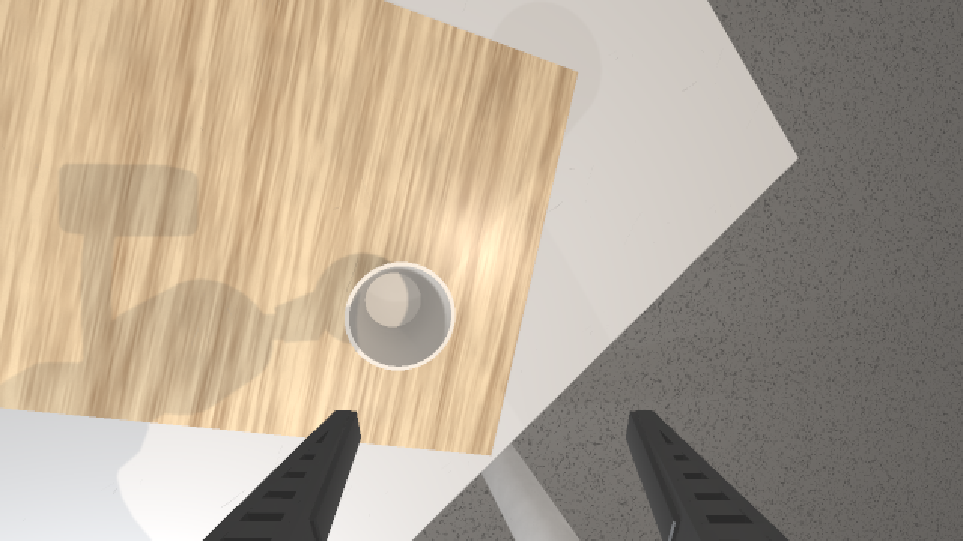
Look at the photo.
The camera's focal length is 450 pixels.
The displacement from the fingertips to the point at x=36, y=74 in the end-effector frame is 33.3 cm left, 8.3 cm up and 25.6 cm forward.
Taken left-right from the claw, the point at x=252, y=266 is located 20.0 cm left.
The gripper's remaining advance to be level with the cup is 25.1 cm.
In the pointing direction, the distance still to close between the jaws and the point at x=252, y=266 is 24.0 cm.
Along the tool axis, the point at x=116, y=355 sits beyond the tool tip by 19.0 cm.
The side of the gripper that the cup is on is the left.
